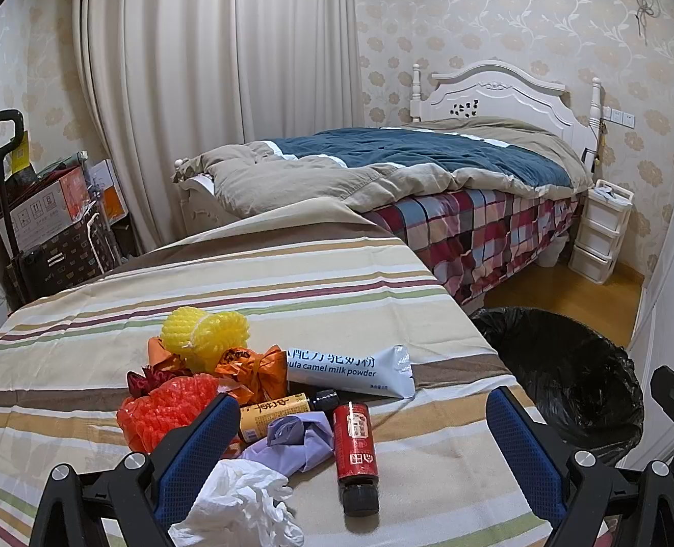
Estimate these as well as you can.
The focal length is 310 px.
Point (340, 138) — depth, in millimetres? 1492
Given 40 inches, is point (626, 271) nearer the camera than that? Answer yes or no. no
